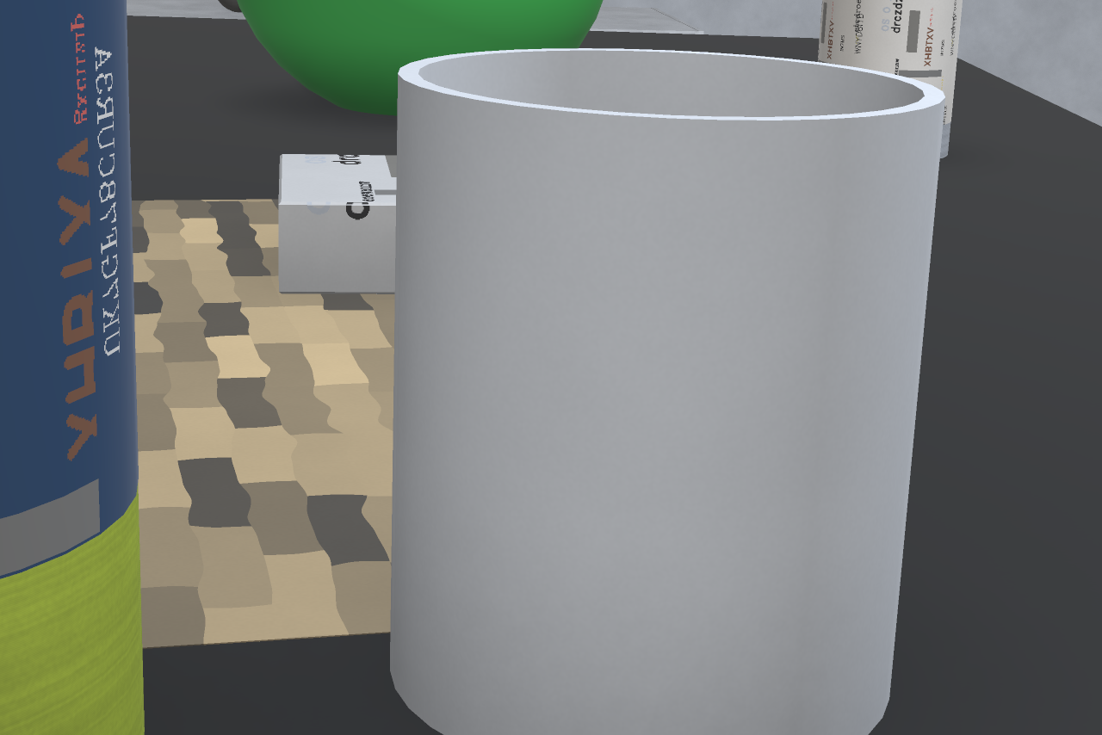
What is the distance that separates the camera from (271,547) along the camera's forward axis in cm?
35.2

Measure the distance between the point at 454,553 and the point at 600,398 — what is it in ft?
0.12

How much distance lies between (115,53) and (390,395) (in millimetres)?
216

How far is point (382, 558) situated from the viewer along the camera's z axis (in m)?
0.35

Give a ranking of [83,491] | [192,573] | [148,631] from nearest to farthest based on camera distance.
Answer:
1. [83,491]
2. [148,631]
3. [192,573]

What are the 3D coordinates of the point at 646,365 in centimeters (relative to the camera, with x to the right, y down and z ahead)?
(1.3, 0.0, 25.2)

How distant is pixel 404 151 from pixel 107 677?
0.09 meters

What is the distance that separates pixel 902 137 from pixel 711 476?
53 millimetres

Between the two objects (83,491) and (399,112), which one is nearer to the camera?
(83,491)

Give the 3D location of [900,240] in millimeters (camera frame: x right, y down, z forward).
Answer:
(49, -18, 263)

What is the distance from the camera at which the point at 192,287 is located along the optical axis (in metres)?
0.55

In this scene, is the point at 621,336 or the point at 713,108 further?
the point at 713,108

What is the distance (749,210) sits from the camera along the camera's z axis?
247 millimetres

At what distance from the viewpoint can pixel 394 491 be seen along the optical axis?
29.1 centimetres

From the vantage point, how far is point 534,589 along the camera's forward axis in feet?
0.87

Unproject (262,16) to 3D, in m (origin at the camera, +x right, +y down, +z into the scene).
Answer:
(-0.134, -0.162, 0.867)

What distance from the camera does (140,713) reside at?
0.27 m

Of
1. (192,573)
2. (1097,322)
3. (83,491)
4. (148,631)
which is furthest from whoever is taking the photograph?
(1097,322)

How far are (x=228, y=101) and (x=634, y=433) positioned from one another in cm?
69.8

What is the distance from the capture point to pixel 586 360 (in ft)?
0.83

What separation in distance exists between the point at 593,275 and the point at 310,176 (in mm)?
338

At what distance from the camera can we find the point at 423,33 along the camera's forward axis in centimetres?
83.5

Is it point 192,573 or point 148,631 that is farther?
point 192,573
